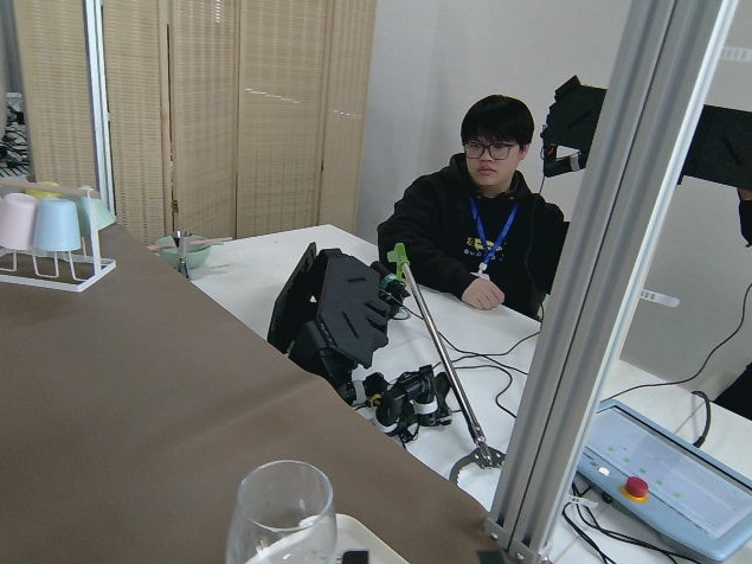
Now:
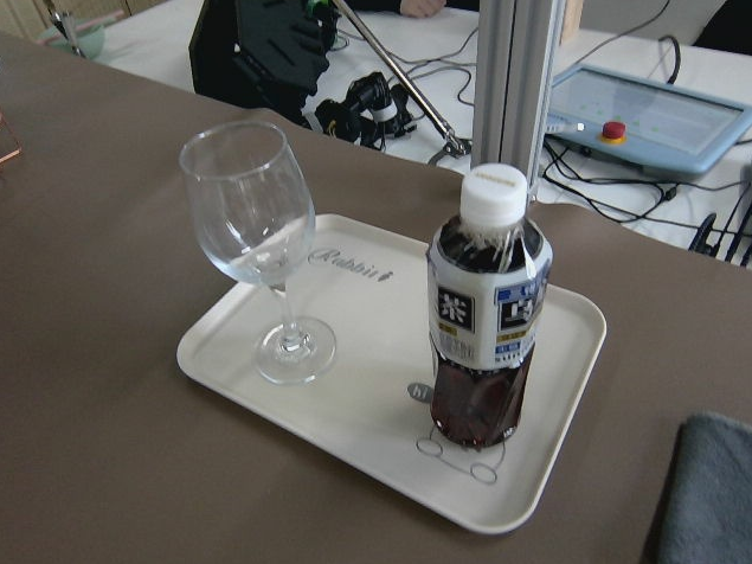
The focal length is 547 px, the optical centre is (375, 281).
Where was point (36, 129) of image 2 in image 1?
[123, 337]
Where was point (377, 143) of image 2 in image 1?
[411, 429]
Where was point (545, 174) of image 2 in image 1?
[563, 512]
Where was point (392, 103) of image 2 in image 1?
[434, 400]
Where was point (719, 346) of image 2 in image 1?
out of view
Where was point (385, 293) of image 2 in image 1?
out of view
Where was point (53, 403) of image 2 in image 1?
out of view
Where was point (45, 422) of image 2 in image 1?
out of view
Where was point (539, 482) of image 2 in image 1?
out of view
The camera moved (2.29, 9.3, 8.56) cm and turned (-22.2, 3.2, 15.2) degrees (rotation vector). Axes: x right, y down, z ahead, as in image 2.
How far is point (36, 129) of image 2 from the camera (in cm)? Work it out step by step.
In image 1: (123, 337)
Lens distortion: small
Without the rotation = (123, 337) rotated by (22.2, -3.2, -15.2) degrees = (78, 195)
Parallax in y = 195 - 129 = 66 px
Pixels from centre = 195 - 281 = -86 px
Depth = (focal length × move down - pixels from centre × move ahead) / parallax = (547 × 9.3 - (-86) × 8.56) / 66 = (5087.1 - (-736.16)) / 66 = 5823.26 / 66 = 88.2 cm
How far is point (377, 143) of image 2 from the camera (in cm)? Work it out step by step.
In image 1: (411, 429)
Lens distortion: small
Without the rotation = (411, 429) rotated by (22.2, -3.2, -15.2) degrees = (389, 205)
Parallax in y = 205 - 143 = 62 px
Pixels from centre = 205 - 281 = -76 px
Depth = (focal length × move down - pixels from centre × move ahead) / parallax = (547 × 9.3 - (-76) × 8.56) / 62 = (5087.1 - (-650.56)) / 62 = 5737.66 / 62 = 92.5 cm
